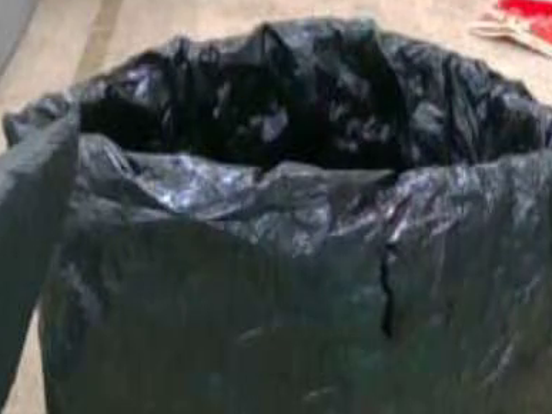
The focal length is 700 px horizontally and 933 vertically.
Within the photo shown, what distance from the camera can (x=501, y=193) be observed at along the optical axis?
0.227 meters

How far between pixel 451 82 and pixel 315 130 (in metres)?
0.089

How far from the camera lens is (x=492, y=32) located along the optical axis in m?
1.078

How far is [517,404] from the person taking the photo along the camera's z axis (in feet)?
0.830

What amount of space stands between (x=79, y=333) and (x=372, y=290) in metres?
0.092

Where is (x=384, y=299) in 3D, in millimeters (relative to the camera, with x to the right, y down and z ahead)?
(33, 21, 213)

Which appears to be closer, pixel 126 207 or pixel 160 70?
pixel 126 207

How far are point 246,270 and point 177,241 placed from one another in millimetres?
21

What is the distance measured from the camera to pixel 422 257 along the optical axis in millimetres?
214

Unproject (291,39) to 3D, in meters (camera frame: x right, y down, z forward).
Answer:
(0.010, -0.078, 0.428)

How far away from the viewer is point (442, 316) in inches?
8.76

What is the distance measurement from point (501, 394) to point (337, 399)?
0.065 m

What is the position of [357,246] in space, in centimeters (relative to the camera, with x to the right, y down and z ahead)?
(2.4, 0.8, 20.7)

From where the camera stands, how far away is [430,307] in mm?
219

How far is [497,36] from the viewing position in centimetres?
107.7

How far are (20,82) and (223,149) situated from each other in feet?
2.435

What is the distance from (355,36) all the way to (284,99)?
0.053m

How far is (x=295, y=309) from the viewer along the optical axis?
0.211 m

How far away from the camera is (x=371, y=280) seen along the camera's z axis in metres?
0.210
